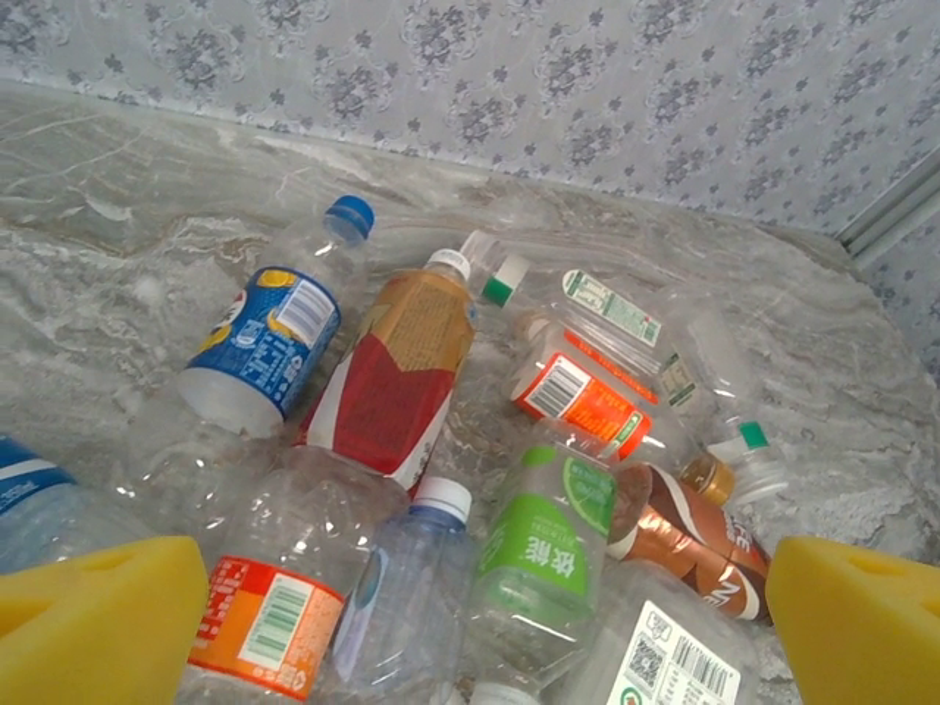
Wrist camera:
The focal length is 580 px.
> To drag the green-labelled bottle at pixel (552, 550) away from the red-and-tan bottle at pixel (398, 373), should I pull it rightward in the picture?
Yes.
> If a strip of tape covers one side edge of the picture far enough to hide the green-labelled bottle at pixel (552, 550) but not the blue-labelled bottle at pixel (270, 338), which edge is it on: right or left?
Right.
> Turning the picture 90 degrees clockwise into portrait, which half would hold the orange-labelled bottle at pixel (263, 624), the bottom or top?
Top.
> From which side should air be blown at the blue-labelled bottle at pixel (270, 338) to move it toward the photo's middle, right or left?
Left.
